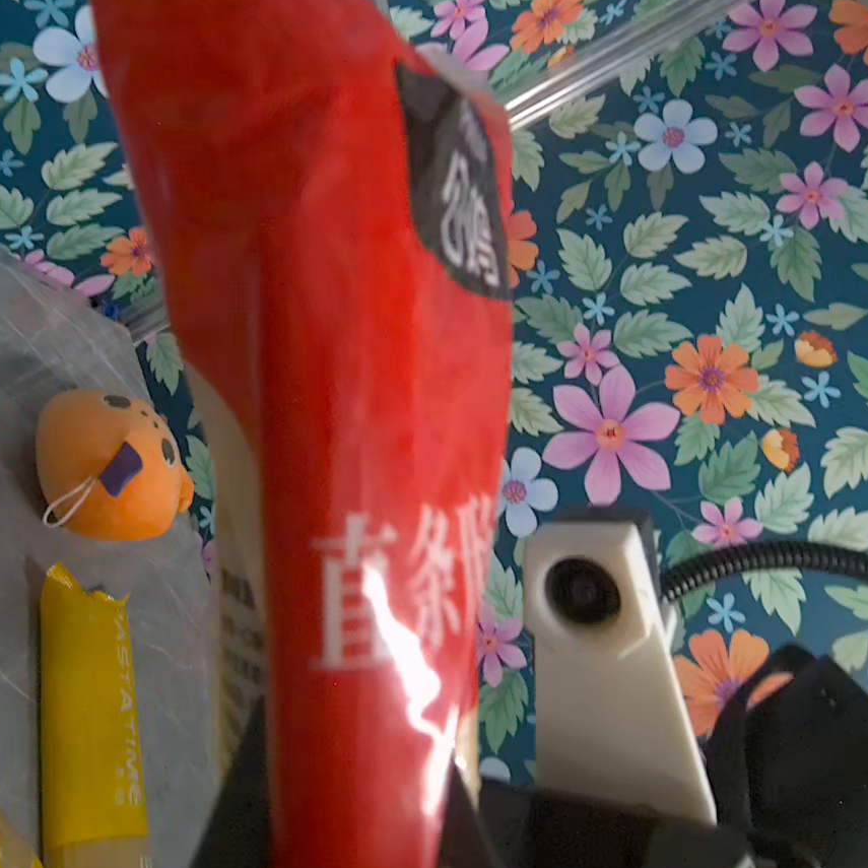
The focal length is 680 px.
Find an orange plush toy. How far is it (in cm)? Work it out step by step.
Location: (116, 479)
Edges: (37, 465), (183, 465)
Size in pixels = 183 - 37 = 146 px
Physical size: about 10.4 cm
Depth = focal length * physical size / size in pixels = 680 * 10.4 / 146 = 48.4 cm
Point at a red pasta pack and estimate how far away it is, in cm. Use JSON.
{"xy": [319, 167], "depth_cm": 6.0}
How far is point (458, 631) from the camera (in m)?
0.067
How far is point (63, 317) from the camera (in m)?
0.688
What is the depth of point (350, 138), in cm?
6.1
